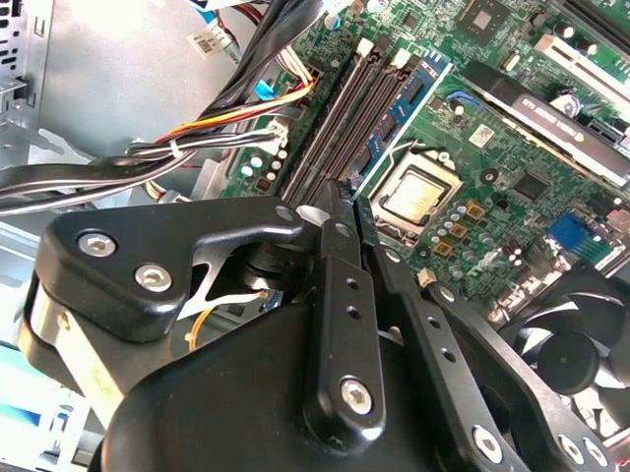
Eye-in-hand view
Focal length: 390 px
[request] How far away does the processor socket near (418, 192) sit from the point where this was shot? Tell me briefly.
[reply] The processor socket near (418, 192) appears at a camera distance of 26.9 centimeters.
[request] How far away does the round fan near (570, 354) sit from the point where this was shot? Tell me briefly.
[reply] The round fan near (570, 354) appears at a camera distance of 22.0 centimeters.
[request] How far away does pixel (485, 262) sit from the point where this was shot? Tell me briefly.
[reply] Pixel (485, 262) appears at a camera distance of 30.6 centimeters.
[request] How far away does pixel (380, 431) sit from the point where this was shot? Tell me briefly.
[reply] Pixel (380, 431) appears at a camera distance of 6.3 centimeters.
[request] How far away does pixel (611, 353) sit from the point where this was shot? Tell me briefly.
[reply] Pixel (611, 353) appears at a camera distance of 20.9 centimeters.
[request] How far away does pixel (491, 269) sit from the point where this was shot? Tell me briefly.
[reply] Pixel (491, 269) appears at a camera distance of 31.0 centimeters.
